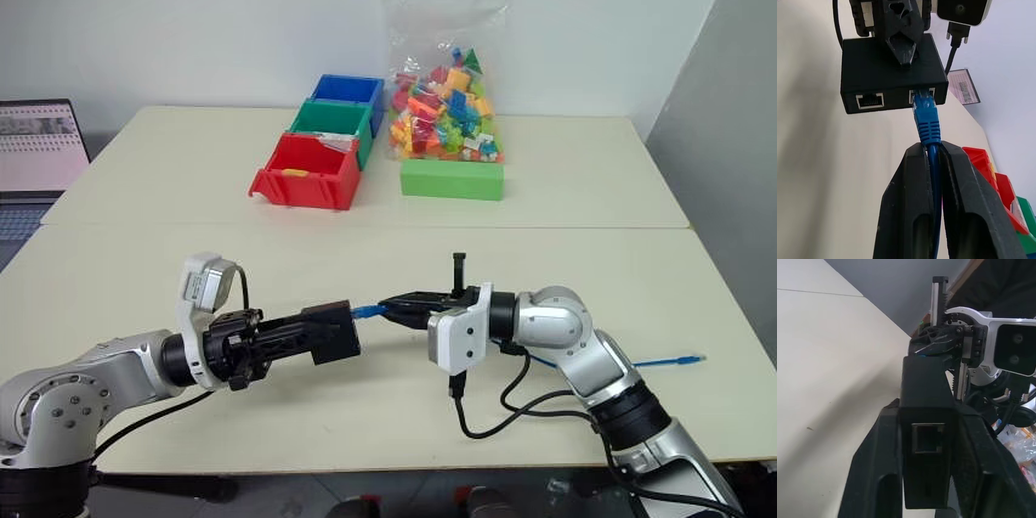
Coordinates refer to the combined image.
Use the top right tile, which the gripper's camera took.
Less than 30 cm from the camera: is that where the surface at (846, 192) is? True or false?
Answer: True
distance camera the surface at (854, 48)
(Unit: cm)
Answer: Approx. 12.3 cm
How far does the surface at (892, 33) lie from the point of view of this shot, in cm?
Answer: Approx. 11.0 cm
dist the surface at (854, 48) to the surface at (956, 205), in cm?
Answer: Approx. 10.3 cm
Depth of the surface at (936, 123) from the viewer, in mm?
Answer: Approx. 100 mm
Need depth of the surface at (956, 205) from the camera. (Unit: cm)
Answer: Approx. 6.2 cm
